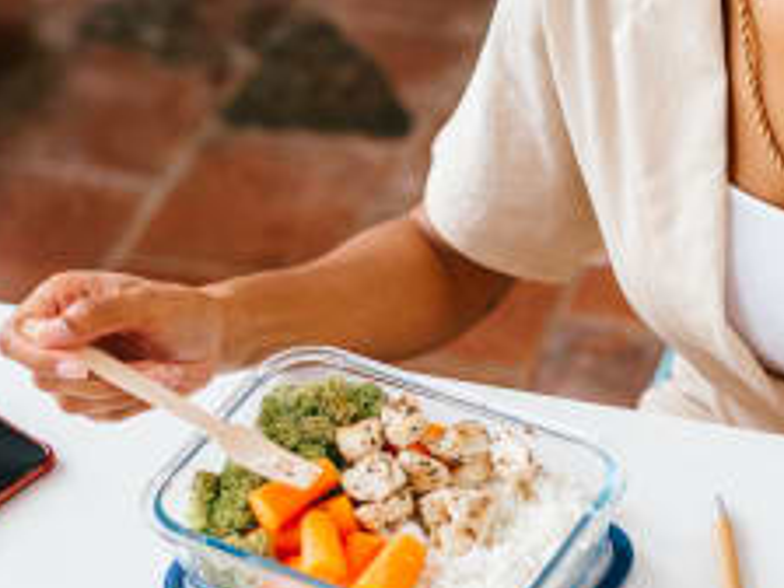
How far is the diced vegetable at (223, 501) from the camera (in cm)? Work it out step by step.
Opposite edges: (224, 462), (224, 539)
Actual size ≈ 4.8 cm
Apparent size = 539 - 462 = 77 px
Focal length ≈ 1820 px
Distance from the camera = focal length * actual size / apparent size = 1820 * 4.8 / 77 = 113.5 cm
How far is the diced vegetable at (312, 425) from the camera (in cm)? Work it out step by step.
Opposite edges: (256, 414), (378, 414)
Actual size ≈ 8.0 cm
Apparent size = 378 - 256 = 122 px
Distance from the camera = focal length * actual size / apparent size = 1820 * 8.0 / 122 = 119.3 cm
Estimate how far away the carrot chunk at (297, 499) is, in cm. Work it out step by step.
Opposite edges: (256, 521), (331, 464)
Actual size ≈ 5.9 cm
Apparent size = sqrt((331 - 256)^2 + (521 - 464)^2) = 94 px
Distance from the camera = focal length * actual size / apparent size = 1820 * 5.9 / 94 = 114.2 cm
